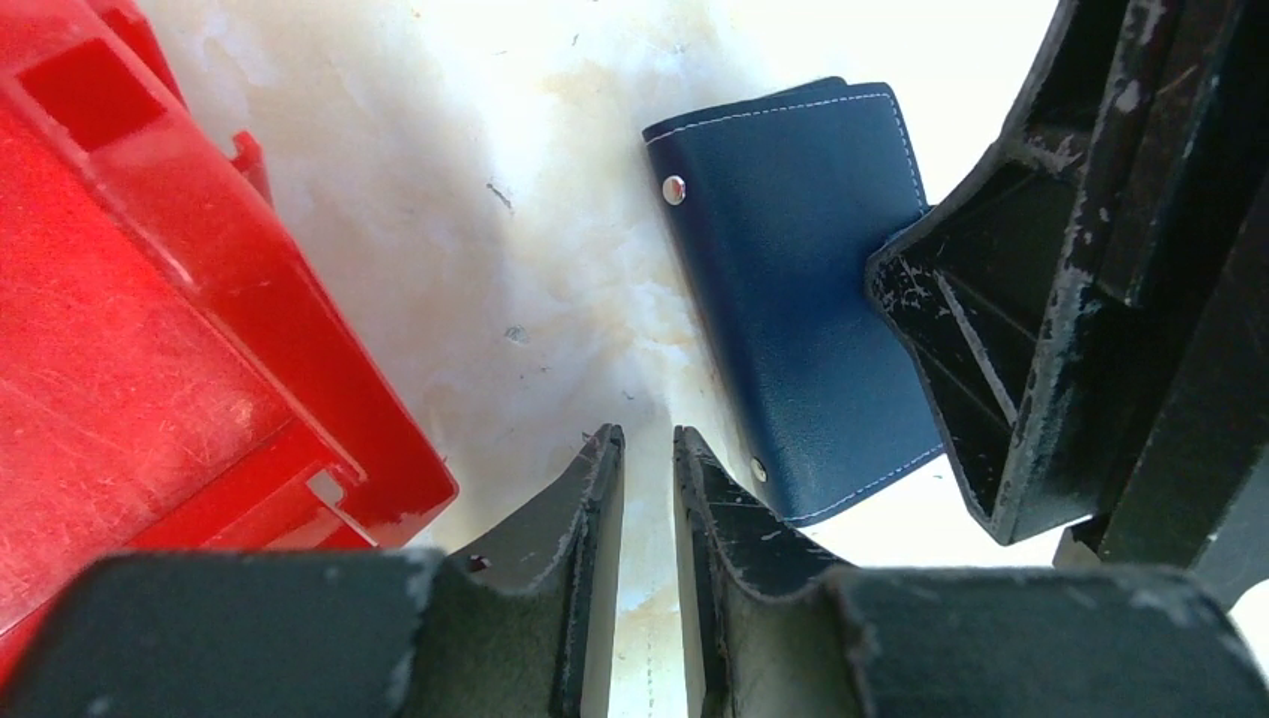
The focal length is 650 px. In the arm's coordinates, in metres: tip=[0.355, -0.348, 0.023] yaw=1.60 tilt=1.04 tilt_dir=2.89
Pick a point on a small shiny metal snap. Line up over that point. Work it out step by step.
Small shiny metal snap: at (672, 187)
Where the gripper would land: (630, 442)
Error right in the image ≈ 0.006 m
Error up in the image ≈ 0.061 m
Image right, in the arm's axes = (cos(yaw), sin(yaw)) = (cos(1.60), sin(1.60)) = (-0.029, 1.000)
Image up, in the arm's axes = (-sin(yaw), cos(yaw)) = (-1.000, -0.029)
Move = error right * image right + error up * image up = 0.006 * (-0.029, 1.000) + 0.061 * (-1.000, -0.029) = (-0.061, 0.004) m
Goal = tip + move = (0.355, -0.348) + (-0.061, 0.004) = (0.294, -0.344) m
Distance to move = sqrt((-0.061)^2 + 0.004^2) = 0.061 m
Lined up before the move (within 0.02 m)? 0.061 >= 0.02, so no
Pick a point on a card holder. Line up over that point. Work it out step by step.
Card holder: at (786, 168)
Where the gripper would land: (630, 442)
Error right in the image ≈ 0.033 m
Error up in the image ≈ 0.067 m
Image right, in the arm's axes = (cos(yaw), sin(yaw)) = (cos(1.60), sin(1.60)) = (-0.029, 1.000)
Image up, in the arm's axes = (-sin(yaw), cos(yaw)) = (-1.000, -0.029)
Move = error right * image right + error up * image up = 0.033 * (-0.029, 1.000) + 0.067 * (-1.000, -0.029) = (-0.068, 0.031) m
Goal = tip + move = (0.355, -0.348) + (-0.068, 0.031) = (0.287, -0.317) m
Distance to move = sqrt((-0.068)^2 + 0.031^2) = 0.075 m
Lined up before the move (within 0.02 m)? 0.075 >= 0.02, so no
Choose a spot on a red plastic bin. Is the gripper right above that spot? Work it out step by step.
Red plastic bin: at (208, 430)
Where the gripper would land: (630, 442)
Error right in the image ≈ -0.086 m
Error up in the image ≈ 0.003 m
Image right, in the arm's axes = (cos(yaw), sin(yaw)) = (cos(1.60), sin(1.60)) = (-0.029, 1.000)
Image up, in the arm's axes = (-sin(yaw), cos(yaw)) = (-1.000, -0.029)
Move = error right * image right + error up * image up = -0.086 * (-0.029, 1.000) + 0.003 * (-1.000, -0.029) = (-0.001, -0.086) m
Goal = tip + move = (0.355, -0.348) + (-0.001, -0.086) = (0.354, -0.434) m
Distance to move = sqrt((-0.001)^2 + (-0.086)^2) = 0.086 m
Lined up (within 0.02 m)? 0.086 >= 0.02, so no
